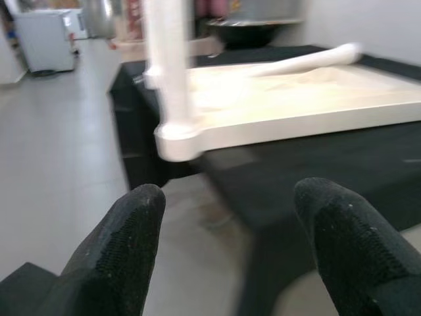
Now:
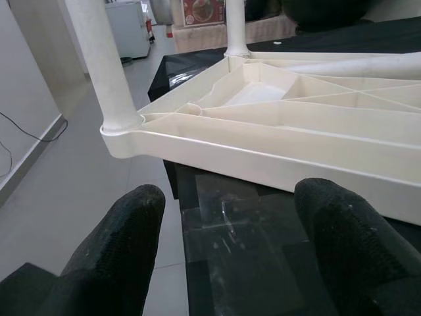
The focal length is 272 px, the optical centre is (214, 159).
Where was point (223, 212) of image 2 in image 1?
hidden
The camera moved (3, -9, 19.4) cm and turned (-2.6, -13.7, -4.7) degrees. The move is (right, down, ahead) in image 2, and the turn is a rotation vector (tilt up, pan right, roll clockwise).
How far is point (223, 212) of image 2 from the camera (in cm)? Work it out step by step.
Same point in image 1: hidden, so can't triangulate
Depth by eye ≈ 22.2 cm
